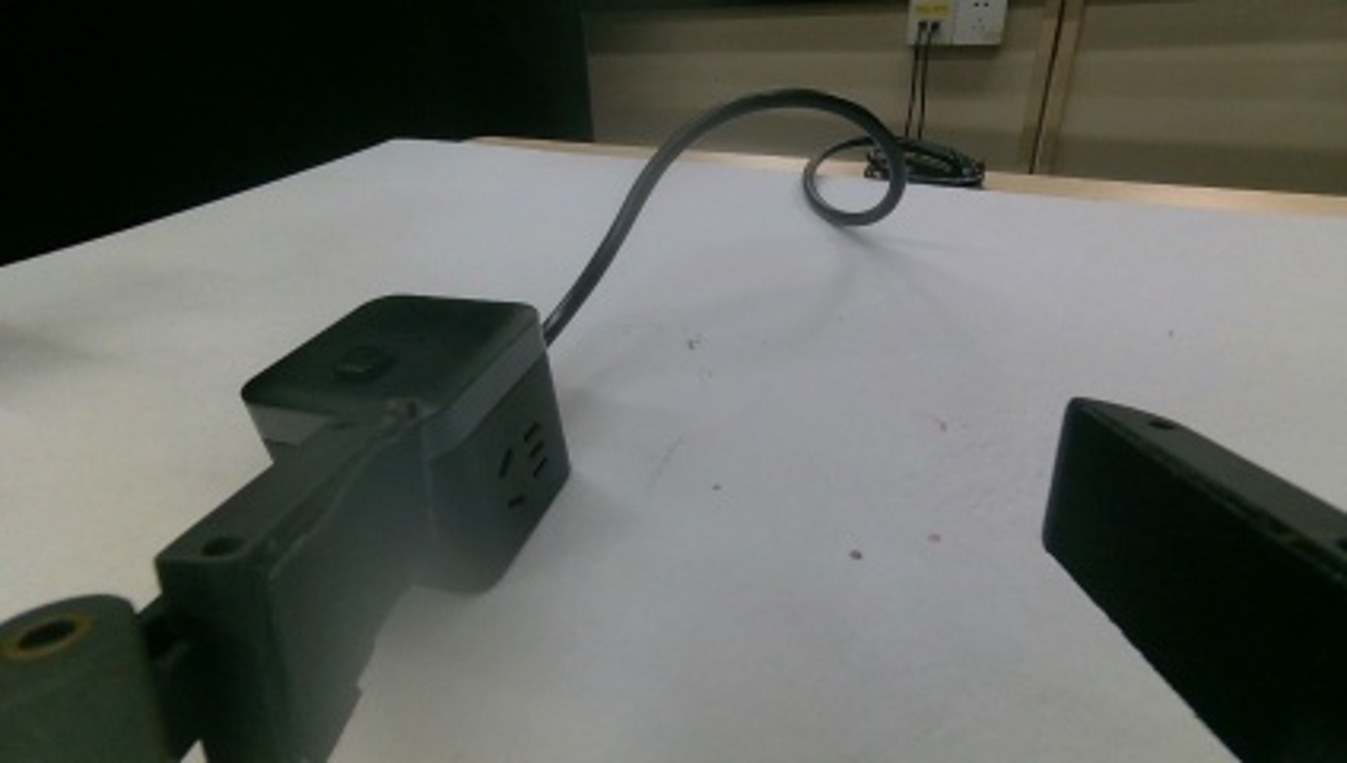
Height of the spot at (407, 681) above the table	0.000 metres.
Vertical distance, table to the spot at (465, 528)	0.023 metres.
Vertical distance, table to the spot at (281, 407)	0.055 metres.
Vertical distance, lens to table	0.140 metres.
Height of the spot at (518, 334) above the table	0.056 metres.
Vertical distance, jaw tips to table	0.073 metres.
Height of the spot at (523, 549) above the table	0.000 metres.
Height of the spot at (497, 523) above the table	0.017 metres.
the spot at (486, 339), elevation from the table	0.057 metres.
